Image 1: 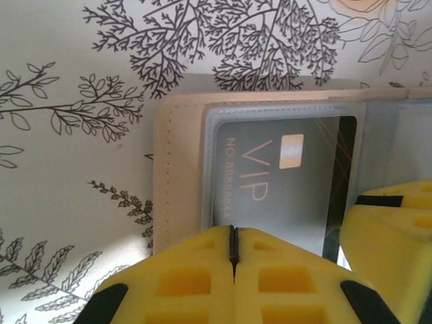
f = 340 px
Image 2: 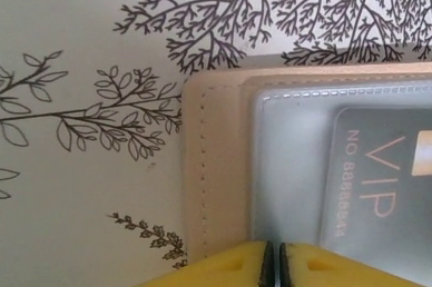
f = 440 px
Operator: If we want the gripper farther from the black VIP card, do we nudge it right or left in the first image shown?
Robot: left
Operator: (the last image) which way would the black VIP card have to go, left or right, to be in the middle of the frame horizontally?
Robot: left
